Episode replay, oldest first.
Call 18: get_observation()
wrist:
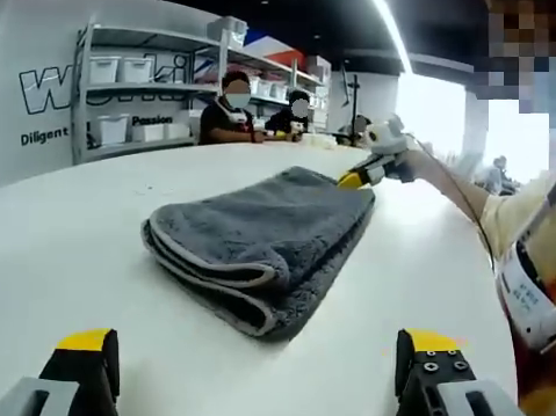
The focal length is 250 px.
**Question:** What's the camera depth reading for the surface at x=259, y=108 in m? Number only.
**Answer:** 3.87

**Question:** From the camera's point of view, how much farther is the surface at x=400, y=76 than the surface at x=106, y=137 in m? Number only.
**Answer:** 2.90

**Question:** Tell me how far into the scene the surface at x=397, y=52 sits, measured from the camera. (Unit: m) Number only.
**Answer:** 3.83

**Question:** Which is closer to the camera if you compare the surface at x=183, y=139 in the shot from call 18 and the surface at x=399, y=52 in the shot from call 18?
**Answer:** surface at x=183, y=139 in the shot from call 18

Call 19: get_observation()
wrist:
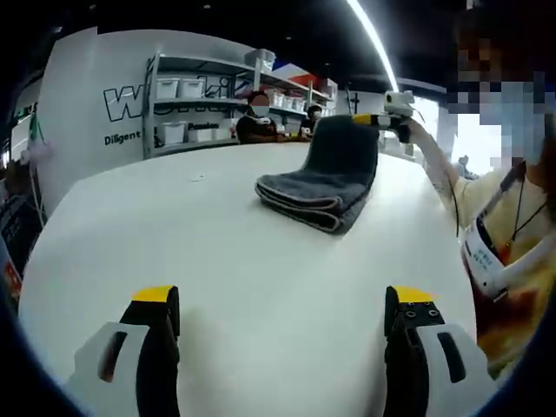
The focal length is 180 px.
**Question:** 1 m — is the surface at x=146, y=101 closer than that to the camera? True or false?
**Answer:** false

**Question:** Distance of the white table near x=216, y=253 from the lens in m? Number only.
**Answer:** 0.18

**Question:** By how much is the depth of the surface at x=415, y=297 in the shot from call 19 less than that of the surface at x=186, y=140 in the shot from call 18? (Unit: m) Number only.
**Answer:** 2.18

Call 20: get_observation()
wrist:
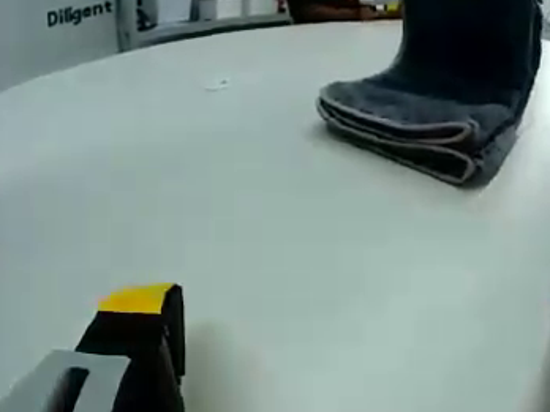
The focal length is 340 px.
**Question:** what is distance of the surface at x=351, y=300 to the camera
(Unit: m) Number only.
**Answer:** 0.15

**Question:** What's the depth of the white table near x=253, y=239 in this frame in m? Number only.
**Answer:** 0.19

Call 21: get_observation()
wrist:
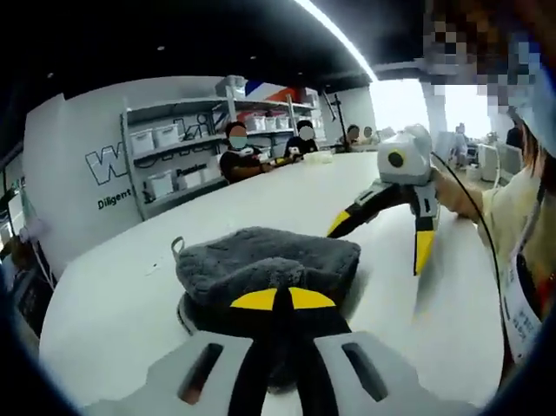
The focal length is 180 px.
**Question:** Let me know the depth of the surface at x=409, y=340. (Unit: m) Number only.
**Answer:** 0.10

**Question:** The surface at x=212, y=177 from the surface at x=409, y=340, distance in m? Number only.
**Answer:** 2.41

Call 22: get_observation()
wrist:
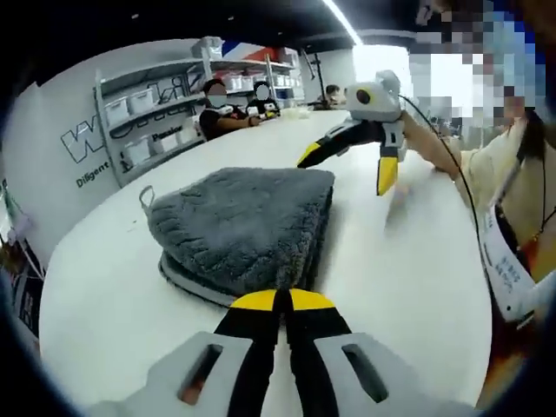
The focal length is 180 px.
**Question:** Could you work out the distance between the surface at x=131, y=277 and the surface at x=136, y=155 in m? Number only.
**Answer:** 2.08

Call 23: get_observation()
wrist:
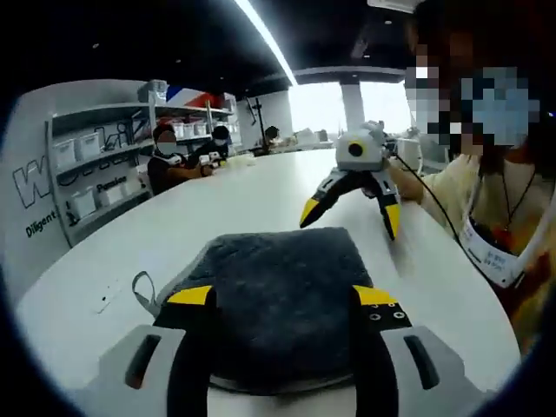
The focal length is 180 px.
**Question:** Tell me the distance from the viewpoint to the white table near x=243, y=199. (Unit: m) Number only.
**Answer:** 0.55

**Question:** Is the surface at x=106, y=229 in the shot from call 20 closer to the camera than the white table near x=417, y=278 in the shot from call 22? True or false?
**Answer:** false

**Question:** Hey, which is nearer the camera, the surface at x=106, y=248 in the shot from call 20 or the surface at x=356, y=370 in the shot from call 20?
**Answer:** surface at x=356, y=370 in the shot from call 20

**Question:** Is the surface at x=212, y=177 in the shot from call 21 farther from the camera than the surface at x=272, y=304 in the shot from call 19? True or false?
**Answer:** true

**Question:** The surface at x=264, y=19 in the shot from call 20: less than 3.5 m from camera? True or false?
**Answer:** true

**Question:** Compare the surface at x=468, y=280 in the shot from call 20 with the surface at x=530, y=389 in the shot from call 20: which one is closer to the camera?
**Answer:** surface at x=530, y=389 in the shot from call 20

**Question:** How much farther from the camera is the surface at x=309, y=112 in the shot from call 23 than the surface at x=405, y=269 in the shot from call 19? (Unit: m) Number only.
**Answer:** 4.85

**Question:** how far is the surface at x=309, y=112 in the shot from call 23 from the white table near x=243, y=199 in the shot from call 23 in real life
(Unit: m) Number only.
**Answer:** 5.39

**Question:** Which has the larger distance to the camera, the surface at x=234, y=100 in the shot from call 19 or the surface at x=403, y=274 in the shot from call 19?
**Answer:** surface at x=234, y=100 in the shot from call 19

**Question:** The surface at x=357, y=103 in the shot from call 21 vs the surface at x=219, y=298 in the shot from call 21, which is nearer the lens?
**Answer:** surface at x=219, y=298 in the shot from call 21

